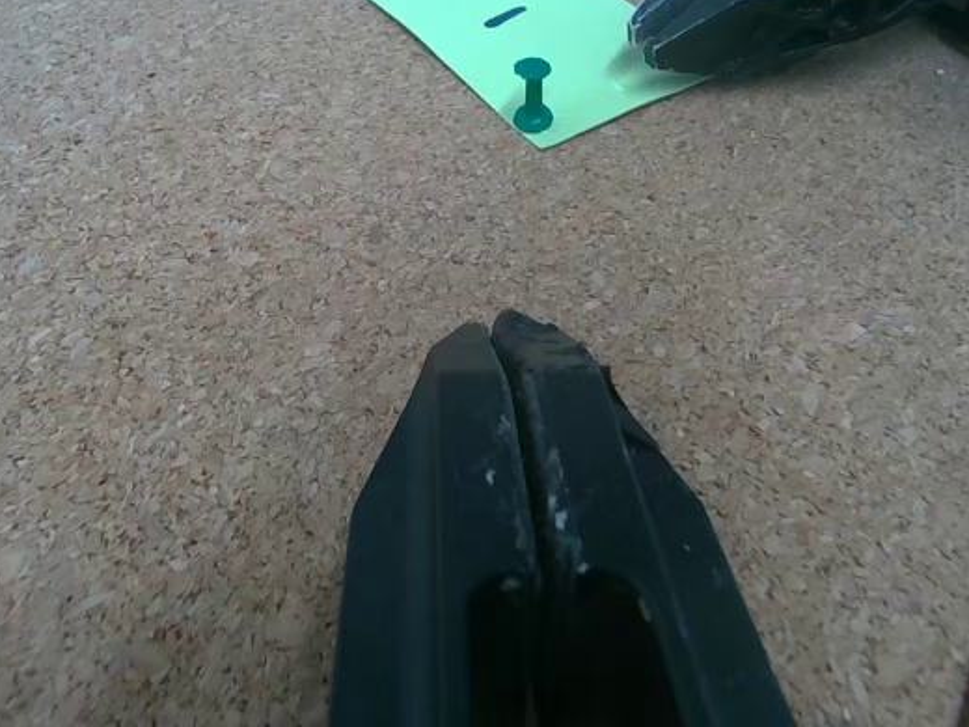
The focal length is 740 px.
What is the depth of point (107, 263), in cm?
11.9
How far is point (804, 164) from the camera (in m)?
0.14
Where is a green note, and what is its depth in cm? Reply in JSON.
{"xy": [492, 4], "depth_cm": 17.4}
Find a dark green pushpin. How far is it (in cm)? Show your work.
Position in the image: (533, 116)
Opposite edges: (533, 58), (533, 131)
Size in the image = 131 − 58 = 73 px
Actual size ≈ 1.4 cm
Distance from the camera = focal length × actual size ÷ size in the image = 740 × 1.4 ÷ 73 = 14.2 cm
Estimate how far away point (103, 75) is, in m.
0.15
